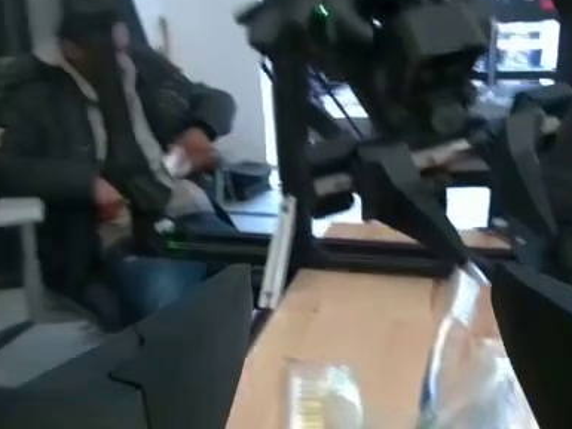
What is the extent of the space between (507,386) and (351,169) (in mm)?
148

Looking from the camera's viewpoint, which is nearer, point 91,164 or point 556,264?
point 556,264

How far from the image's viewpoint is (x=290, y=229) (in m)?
0.647

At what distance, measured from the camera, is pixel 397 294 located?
23.79 inches

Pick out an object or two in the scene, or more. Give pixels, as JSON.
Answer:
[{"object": "seated person", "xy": [103, 175]}]

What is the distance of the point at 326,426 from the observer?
216 mm

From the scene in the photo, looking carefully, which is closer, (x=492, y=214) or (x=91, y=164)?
(x=492, y=214)

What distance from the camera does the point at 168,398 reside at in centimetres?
6.6

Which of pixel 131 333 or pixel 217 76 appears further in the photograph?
pixel 217 76

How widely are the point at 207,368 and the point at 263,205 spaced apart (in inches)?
129.00

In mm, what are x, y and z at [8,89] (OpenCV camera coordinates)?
(-744, -338, 1357)

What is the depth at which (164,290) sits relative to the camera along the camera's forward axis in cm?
115.6

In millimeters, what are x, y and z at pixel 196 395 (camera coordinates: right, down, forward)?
(-13, 28, 76)

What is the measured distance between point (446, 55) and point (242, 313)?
22.0 cm

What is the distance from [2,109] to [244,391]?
1220 mm

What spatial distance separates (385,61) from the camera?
0.310m

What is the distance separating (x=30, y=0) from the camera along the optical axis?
2332 mm

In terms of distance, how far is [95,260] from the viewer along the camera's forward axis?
1.321 m
